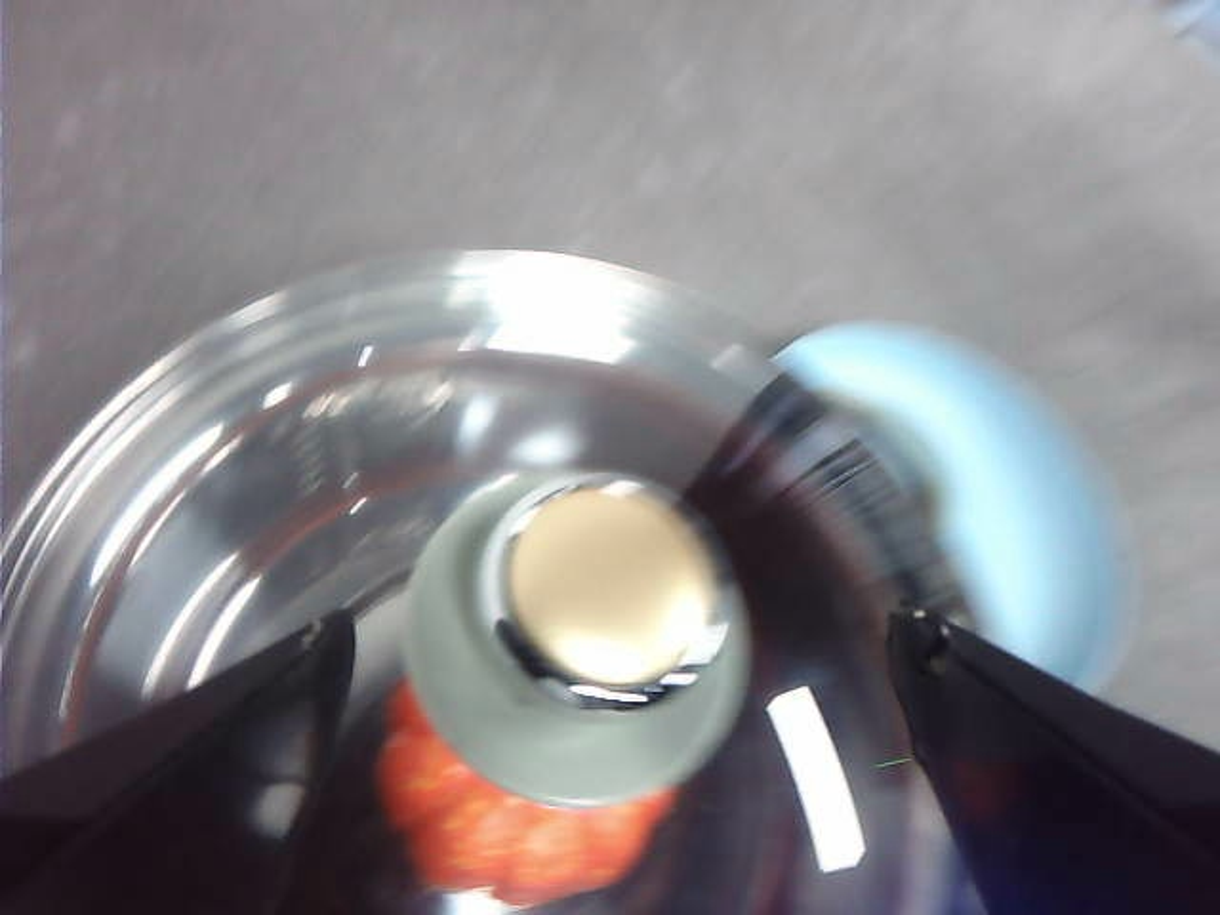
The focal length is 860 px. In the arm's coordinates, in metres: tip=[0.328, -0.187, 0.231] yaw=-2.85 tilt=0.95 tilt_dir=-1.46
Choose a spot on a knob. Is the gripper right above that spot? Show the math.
Knob: pixel (582, 637)
Going straight down, the gripper lands at: (596, 674)
Error right in the image ≈ -0.003 m
Error up in the image ≈ 0.006 m
Image right, in the arm's axes = (cos(yaw), sin(yaw)) = (cos(-2.85), sin(-2.85)) = (-0.958, -0.287)
Image up, in the arm's axes = (-sin(yaw), cos(yaw)) = (0.287, -0.958)
Move = error right × image right + error up × image up = -0.003 × (-0.958, -0.287) + 0.006 × (0.287, -0.958) = (0.005, -0.005) m
New position = tip + move = (0.328, -0.187) + (0.005, -0.005) = (0.333, -0.192) m
Length of the move = √(0.005² + (-0.005)²) = 0.007 m
Lined up (within 0.02 m)? 0.007 < 0.02, so yes
